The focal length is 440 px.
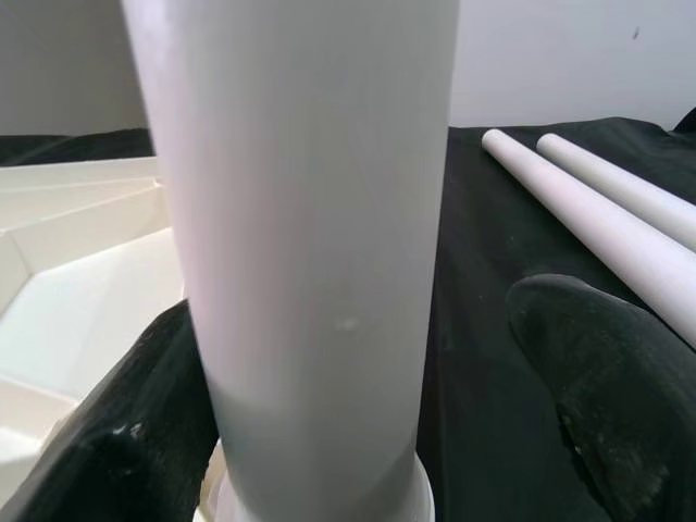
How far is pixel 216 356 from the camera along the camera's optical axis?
0.209 feet

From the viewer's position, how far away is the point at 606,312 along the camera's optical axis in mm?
71

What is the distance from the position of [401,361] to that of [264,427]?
23mm

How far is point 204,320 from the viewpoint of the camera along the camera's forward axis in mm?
63

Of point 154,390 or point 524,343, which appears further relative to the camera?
point 524,343

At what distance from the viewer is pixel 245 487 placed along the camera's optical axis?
0.250 ft

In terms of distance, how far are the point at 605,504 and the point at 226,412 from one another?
0.198 ft

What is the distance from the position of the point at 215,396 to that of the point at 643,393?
6.2 centimetres

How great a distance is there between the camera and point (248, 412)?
6.5cm

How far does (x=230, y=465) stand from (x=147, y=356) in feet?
0.086

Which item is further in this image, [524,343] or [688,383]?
[524,343]

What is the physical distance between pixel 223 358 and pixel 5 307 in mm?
304

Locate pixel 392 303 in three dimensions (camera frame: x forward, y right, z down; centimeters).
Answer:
(6.1, 0.6, 0.7)

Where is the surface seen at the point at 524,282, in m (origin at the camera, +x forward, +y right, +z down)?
(0.096, 0.039, 0.006)

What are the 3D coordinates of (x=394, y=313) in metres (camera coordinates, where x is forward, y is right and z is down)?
(0.062, 0.006, 0.008)

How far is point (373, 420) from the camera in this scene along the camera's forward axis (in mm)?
67

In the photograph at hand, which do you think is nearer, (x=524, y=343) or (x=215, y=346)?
(x=215, y=346)

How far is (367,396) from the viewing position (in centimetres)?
6.4

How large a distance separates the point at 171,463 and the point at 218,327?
0.069 feet

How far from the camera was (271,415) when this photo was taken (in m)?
0.064

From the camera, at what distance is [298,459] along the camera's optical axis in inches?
2.66
